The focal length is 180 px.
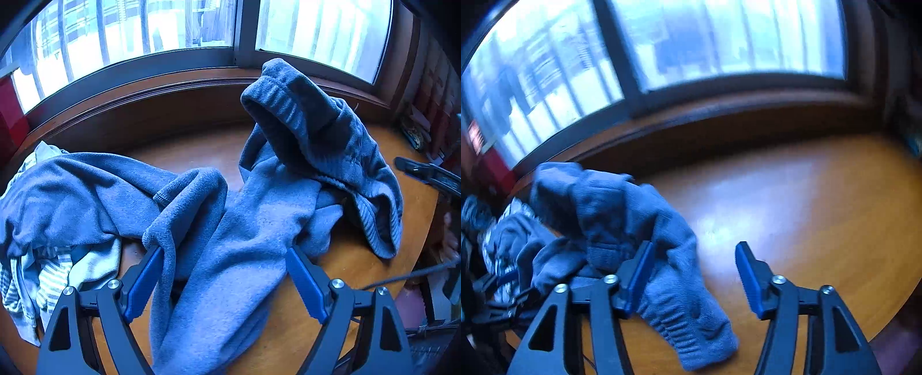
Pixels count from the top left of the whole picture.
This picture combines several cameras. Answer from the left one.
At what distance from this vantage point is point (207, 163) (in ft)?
1.024

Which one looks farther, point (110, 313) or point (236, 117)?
point (236, 117)

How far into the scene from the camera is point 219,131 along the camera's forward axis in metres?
0.369

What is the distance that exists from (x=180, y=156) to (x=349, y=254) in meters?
0.337

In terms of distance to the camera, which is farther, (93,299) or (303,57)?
(303,57)

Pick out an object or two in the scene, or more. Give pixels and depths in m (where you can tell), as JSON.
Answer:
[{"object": "wooden table", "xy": [359, 265], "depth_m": 0.205}, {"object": "striped garment", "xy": [49, 277]}, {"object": "window", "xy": [173, 35]}, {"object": "blue fleece garment", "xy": [248, 230]}]

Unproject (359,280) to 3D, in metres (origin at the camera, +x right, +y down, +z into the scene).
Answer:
(0.201, 0.134, 0.191)

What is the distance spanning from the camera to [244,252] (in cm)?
12.9

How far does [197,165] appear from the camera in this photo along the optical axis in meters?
0.309

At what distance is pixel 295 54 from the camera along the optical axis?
495 millimetres

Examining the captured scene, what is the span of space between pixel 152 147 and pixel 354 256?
418 mm

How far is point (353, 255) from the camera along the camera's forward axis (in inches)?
8.51

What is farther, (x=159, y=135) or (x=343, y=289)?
(x=159, y=135)

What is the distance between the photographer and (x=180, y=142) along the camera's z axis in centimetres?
34.0

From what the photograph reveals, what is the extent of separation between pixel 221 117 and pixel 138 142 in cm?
18.9

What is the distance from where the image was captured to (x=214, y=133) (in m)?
0.365

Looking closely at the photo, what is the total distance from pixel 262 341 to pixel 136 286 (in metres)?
0.171

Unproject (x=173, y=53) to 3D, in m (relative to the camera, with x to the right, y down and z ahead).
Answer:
(-0.154, -0.395, 0.374)
